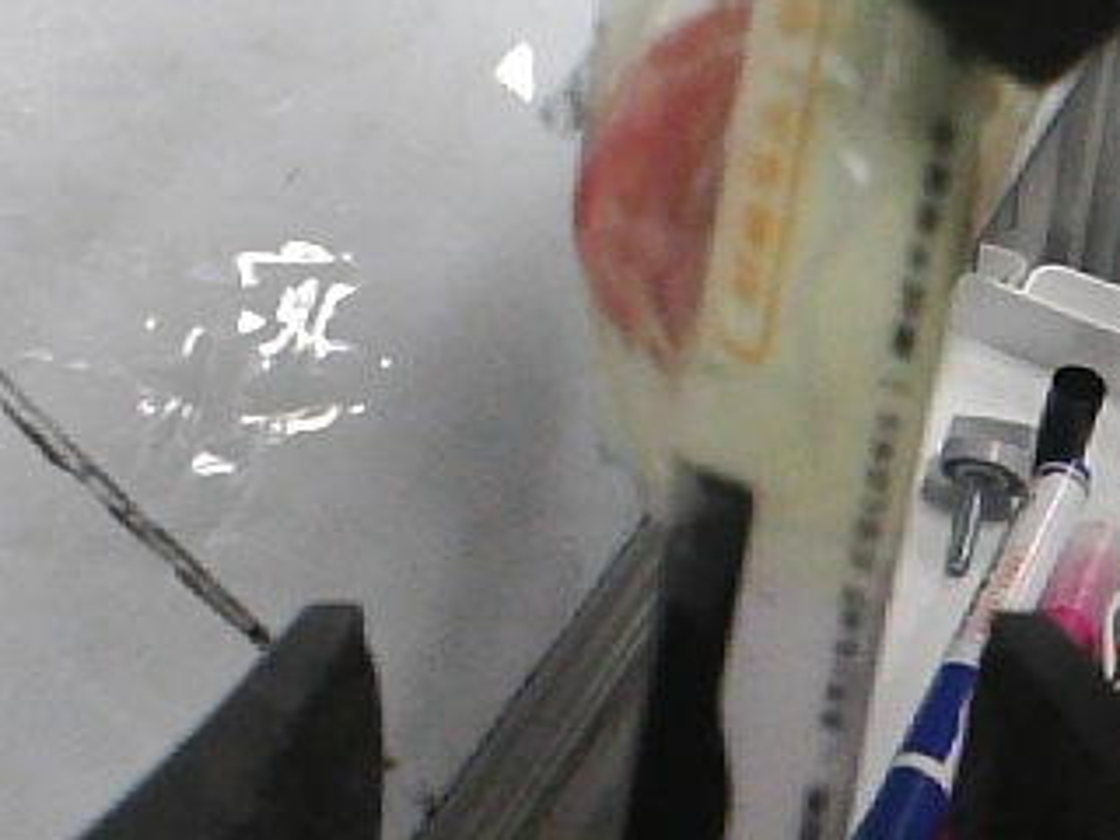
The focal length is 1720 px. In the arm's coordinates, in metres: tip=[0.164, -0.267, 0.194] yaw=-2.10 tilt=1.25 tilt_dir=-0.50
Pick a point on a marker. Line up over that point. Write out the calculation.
Marker: pixel (897, 834)
Spot straight below the gripper: (664, 728)
Offset right in the image ≈ 0.044 m
Offset up in the image ≈ 0.153 m, after correcting for the viewing angle (in raw pixels, the point is below the landing spot)
Image right, in the arm's axes = (cos(yaw), sin(yaw)) = (cos(-2.10), sin(-2.10)) = (-0.505, -0.863)
Image up, in the arm's axes = (-sin(yaw), cos(yaw)) = (0.863, -0.505)
Move = offset right * image right + offset up * image up = 0.044 * (-0.505, -0.863) + 0.153 * (0.863, -0.505) = (0.110, -0.115) m
Target = tip + move = (0.164, -0.267) + (0.110, -0.115) = (0.274, -0.382) m
Distance to move = sqrt(0.110^2 + (-0.115)^2) = 0.159 m
Lined up already (within 0.02 m)? 0.159 >= 0.02, so no
